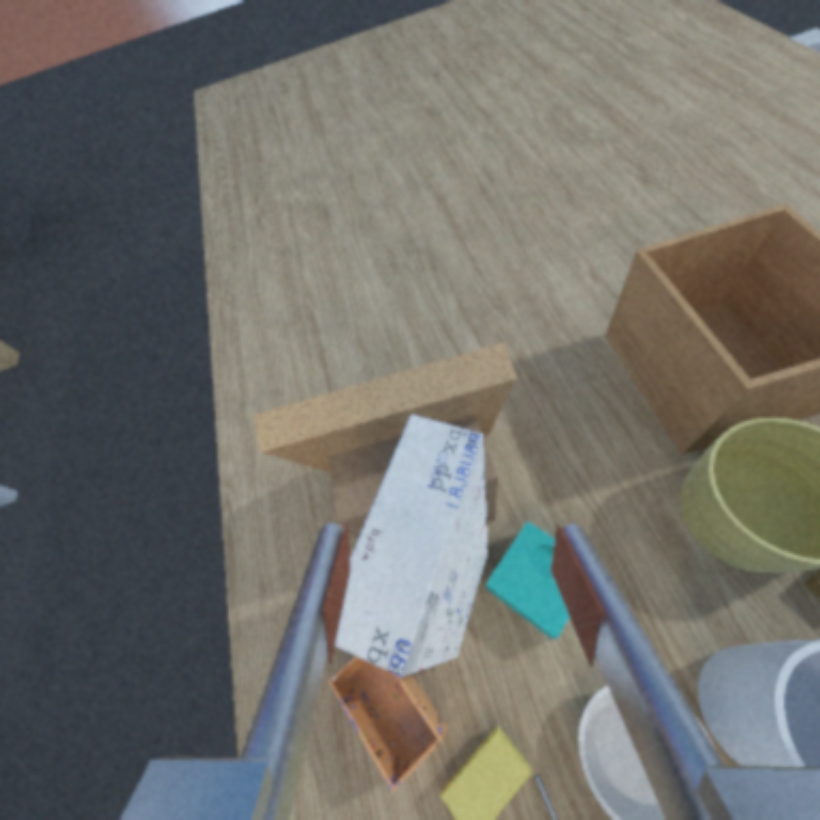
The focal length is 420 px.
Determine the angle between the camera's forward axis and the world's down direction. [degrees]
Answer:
30°
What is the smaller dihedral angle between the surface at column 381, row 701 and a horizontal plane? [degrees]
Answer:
1°
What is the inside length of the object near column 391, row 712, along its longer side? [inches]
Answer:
3.0 in
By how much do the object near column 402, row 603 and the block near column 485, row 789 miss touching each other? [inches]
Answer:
2.1 in
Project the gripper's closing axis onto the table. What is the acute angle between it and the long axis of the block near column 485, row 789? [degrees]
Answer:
42°
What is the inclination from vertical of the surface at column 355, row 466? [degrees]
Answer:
90°
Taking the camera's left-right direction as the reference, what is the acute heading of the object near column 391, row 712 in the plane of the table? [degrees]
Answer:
50°
